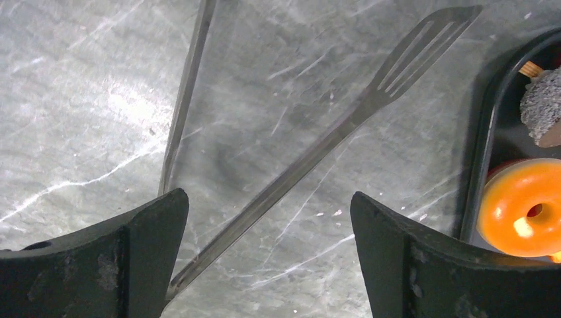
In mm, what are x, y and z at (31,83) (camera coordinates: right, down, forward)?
(-134, -42, 152)

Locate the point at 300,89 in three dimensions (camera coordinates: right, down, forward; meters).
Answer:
(0.012, -0.042, 0.168)

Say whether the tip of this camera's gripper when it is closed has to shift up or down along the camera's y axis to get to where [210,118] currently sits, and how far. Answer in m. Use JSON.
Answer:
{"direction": "up", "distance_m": 0.043}

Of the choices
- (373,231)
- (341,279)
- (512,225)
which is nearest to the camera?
(373,231)

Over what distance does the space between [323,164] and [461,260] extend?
12.8 cm

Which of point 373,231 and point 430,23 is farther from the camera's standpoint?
point 430,23

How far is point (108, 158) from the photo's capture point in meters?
0.173

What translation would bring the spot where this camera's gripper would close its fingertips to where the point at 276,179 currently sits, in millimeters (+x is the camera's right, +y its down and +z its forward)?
(4, -5, 40)

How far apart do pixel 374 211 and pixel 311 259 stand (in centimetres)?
12.3

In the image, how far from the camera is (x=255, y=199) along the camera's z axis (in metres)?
0.194

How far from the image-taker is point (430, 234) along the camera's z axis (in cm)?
9.0

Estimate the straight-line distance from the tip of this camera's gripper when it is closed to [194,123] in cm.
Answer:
6.3

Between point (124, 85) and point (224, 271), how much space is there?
5.78 inches

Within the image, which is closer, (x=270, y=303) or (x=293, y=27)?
(x=293, y=27)

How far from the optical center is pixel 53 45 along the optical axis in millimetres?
146

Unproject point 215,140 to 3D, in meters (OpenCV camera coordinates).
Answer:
(-0.039, -0.013, 0.175)

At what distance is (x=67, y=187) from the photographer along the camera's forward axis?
0.178 meters

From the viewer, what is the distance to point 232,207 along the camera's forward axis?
0.640 ft

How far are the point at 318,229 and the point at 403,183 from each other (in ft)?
0.226

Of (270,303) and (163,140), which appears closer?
(163,140)

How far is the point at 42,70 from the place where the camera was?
15.0cm

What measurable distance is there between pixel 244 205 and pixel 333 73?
0.102 meters

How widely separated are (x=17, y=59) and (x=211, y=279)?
182 millimetres

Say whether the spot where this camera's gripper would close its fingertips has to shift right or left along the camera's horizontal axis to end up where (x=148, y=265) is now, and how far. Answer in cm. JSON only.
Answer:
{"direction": "left", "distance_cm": 4.3}

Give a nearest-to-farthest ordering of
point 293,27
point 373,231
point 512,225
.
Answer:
point 373,231 < point 293,27 < point 512,225

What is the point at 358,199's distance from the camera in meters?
0.135

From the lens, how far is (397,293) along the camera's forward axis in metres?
0.089
